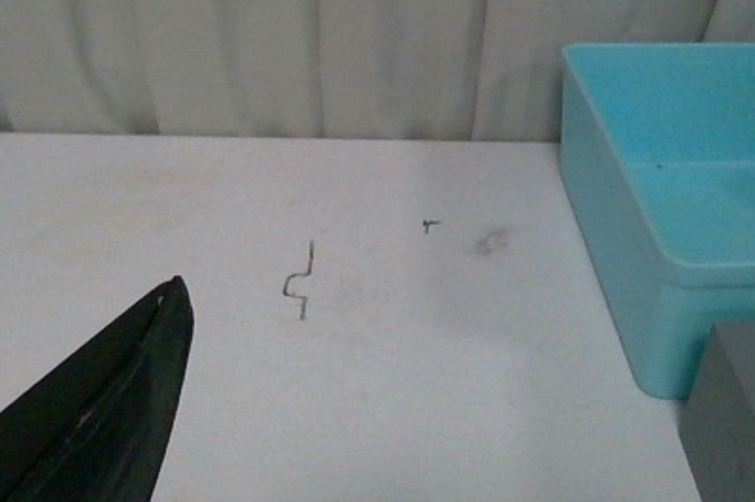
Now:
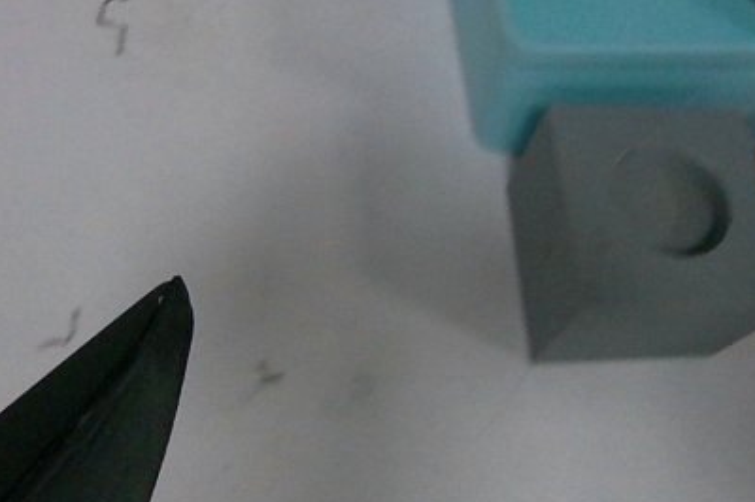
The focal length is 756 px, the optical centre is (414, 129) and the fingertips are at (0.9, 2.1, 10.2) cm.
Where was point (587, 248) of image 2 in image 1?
out of view
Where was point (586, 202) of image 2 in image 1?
out of view
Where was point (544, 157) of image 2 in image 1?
[718, 369]
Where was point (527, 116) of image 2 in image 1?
[691, 346]
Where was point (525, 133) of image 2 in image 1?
[691, 366]
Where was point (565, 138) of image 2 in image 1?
[736, 349]
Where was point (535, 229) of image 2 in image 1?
[721, 447]
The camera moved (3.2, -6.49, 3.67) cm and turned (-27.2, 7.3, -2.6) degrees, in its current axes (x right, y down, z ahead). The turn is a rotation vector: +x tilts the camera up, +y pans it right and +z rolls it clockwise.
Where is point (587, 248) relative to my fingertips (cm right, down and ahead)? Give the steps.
Same point in image 1: out of view, so can't triangulate
Depth ≈ 27.9 cm
Right of the camera = (x − centre x) × depth / focal length = (587 − 414) × 27.9 / 756 = 6.4 cm
Down from the camera = (y − centre y) × depth / focal length = (248 − 129) × 27.9 / 756 = 4.4 cm
Offset = (right, down, depth) − fingertips = (6.4, 4.4, 27.9) − (0.9, 2.1, 10.2) = (5.5, 2.3, 17.7) cm
If I closed now, would that point be between the fingertips? no
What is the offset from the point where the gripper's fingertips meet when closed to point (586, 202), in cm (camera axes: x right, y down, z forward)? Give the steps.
Same point in image 1: out of view, so can't triangulate
Depth ≈ 29.0 cm
Right of the camera = (x − centre x) × depth / focal length = (586 − 414) × 29.0 / 756 = 6.6 cm
Down from the camera = (y − centre y) × depth / focal length = (202 − 129) × 29.0 / 756 = 2.8 cm
Offset = (right, down, depth) − fingertips = (6.6, 2.8, 29.0) − (0.9, 2.1, 10.2) = (5.7, 0.7, 18.8) cm
If I closed now, would that point be between the fingertips? no
